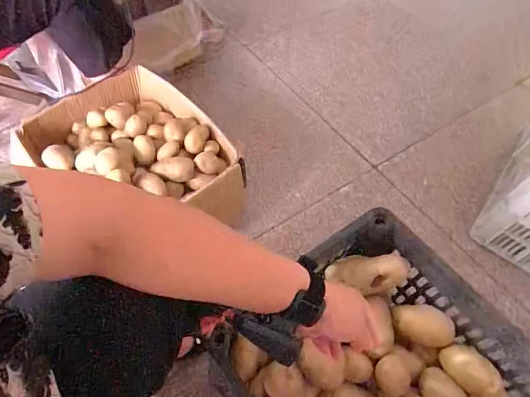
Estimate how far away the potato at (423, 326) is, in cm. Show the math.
Endpoints: (394, 326), (454, 326)
True size: about 9.0 cm
Apparent size = 454 - 394 = 60 px
Focal length: about 380 px
Depth = focal length * true size / apparent size = 380 * 9.0 / 60 = 57.0 cm
